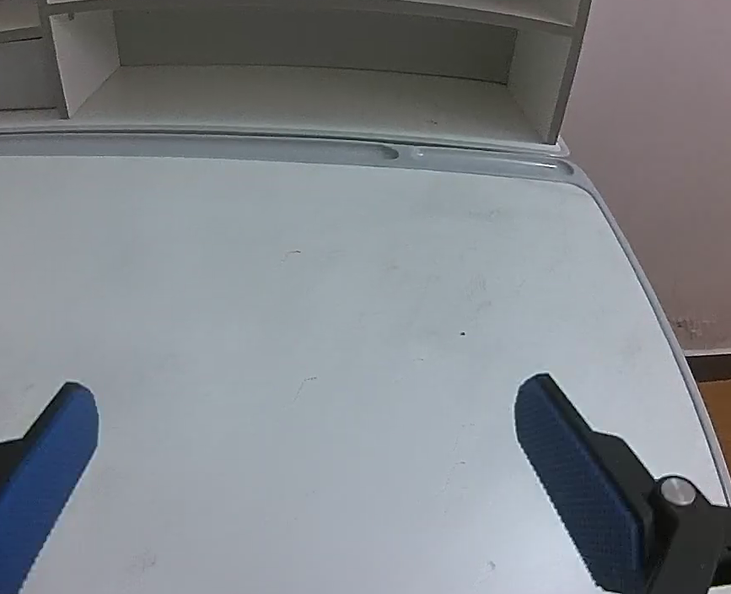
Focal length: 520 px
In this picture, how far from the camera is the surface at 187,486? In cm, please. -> Somewhere near 22.2 centimetres.
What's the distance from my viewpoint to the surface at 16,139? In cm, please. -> Somewhere near 41.4 centimetres.
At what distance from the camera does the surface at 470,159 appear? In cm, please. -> I'd say 44.6 centimetres.
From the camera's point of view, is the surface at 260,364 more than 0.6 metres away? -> no
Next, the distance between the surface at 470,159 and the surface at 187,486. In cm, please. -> They're about 35.7 centimetres apart.
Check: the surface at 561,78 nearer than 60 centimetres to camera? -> yes
